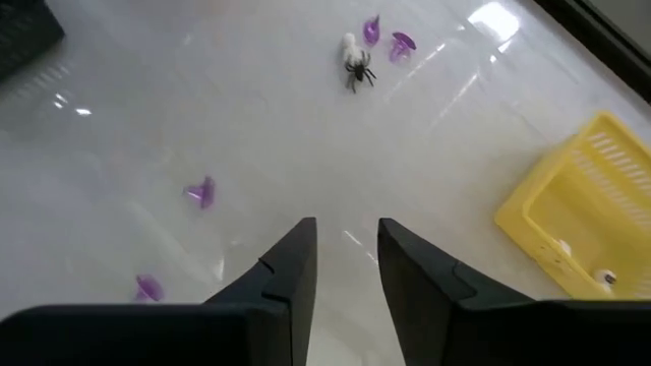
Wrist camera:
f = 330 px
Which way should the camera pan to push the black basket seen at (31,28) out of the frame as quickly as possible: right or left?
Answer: right
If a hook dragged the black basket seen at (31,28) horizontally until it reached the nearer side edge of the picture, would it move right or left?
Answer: left
